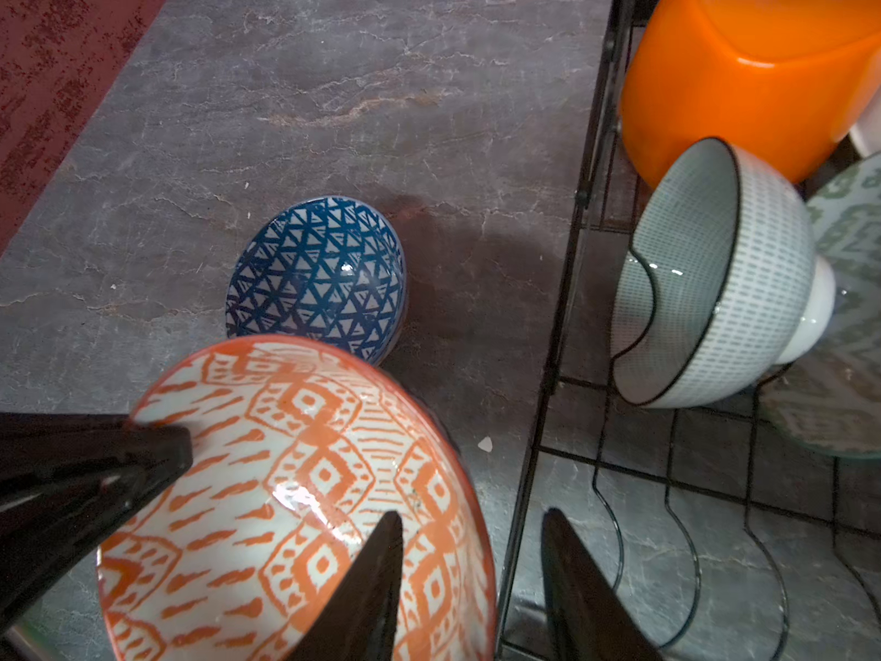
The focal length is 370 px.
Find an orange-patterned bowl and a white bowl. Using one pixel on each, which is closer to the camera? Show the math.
Orange-patterned bowl: pixel (761, 74), depth ≈ 15.2 cm
White bowl: pixel (717, 310), depth ≈ 11.9 cm
Comparison: 11.9 < 15.2
Closer: white bowl
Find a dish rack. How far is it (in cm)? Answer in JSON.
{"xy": [849, 535], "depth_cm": 18.6}
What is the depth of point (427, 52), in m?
0.323
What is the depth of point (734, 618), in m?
0.186
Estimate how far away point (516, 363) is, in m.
0.240
